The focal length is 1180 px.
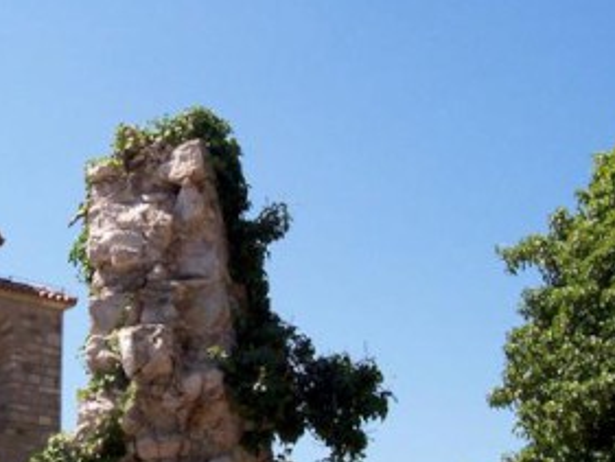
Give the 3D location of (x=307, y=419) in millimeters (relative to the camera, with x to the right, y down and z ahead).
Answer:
(-3, 1790, 11245)

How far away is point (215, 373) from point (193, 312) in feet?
2.26

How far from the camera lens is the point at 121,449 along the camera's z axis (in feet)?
35.4

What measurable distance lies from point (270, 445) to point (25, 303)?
10.8 metres

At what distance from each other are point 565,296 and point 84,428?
6.06m

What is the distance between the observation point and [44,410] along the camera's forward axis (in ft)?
69.2

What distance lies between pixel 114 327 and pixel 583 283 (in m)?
5.71

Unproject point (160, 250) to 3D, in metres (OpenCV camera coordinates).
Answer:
(-1.44, 0.19, 11.53)

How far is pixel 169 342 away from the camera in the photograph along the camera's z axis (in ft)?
36.1

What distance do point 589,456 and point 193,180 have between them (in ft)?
17.7

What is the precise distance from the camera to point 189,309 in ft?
37.2

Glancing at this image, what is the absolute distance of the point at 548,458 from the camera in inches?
536

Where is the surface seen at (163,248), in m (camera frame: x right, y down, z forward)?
(-1.42, 0.17, 11.54)

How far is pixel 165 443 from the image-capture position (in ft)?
35.2

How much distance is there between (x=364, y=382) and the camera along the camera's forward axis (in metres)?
11.3

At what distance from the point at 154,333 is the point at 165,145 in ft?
7.05

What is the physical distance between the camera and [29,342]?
21.1 metres

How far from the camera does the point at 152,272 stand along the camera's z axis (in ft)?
37.7
